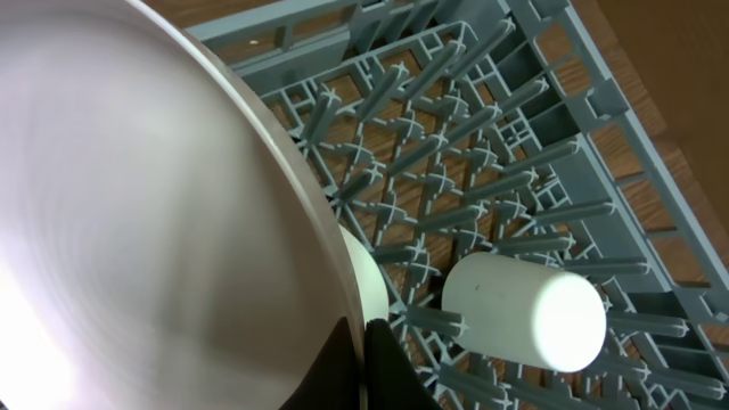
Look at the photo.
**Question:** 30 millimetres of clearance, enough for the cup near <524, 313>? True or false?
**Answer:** false

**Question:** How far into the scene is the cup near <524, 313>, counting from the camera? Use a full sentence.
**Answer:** Along the camera's viewing axis, the cup near <524, 313> is 21.2 centimetres out.

